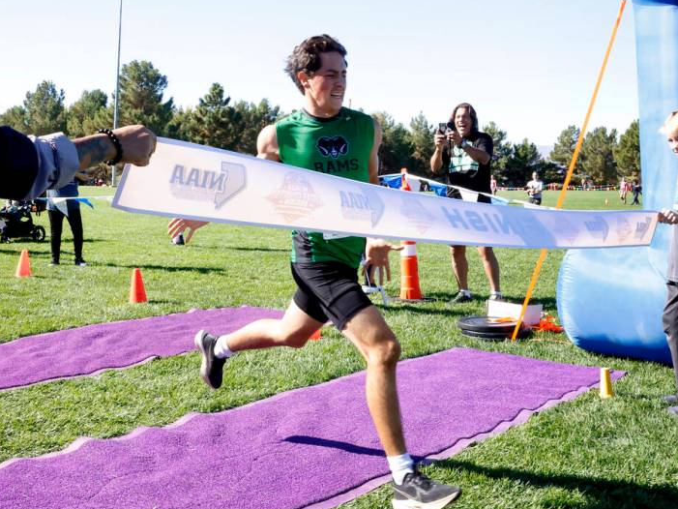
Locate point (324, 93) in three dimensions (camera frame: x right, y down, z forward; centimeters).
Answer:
(-8, -86, 397)

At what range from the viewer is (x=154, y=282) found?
429 inches

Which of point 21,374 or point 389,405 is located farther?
point 21,374

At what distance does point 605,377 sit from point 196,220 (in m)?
3.42

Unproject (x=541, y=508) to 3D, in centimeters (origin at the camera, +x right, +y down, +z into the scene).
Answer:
(95, 119, 354)

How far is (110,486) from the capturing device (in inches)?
146

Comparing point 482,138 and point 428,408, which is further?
point 482,138

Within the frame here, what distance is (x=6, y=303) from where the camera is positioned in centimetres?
873

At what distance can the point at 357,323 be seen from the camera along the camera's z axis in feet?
11.9

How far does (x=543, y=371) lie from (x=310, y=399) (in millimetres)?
2006

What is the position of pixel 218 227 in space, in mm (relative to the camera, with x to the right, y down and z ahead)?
(-3427, -757, 21124)

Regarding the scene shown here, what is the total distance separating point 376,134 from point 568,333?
3.31 meters

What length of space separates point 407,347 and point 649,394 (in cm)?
213

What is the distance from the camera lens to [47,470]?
3885 mm

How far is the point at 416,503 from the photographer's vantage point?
10.9ft

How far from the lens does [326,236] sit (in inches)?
154

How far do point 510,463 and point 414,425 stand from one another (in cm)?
78

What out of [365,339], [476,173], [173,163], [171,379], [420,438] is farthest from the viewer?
[476,173]

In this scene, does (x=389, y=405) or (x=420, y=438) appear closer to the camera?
(x=389, y=405)

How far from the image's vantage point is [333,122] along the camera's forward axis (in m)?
4.04

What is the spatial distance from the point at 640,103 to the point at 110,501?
16.2 feet

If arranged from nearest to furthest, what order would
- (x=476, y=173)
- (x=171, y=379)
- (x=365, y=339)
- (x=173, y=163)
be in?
(x=173, y=163)
(x=365, y=339)
(x=171, y=379)
(x=476, y=173)

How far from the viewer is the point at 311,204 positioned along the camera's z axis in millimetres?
3423
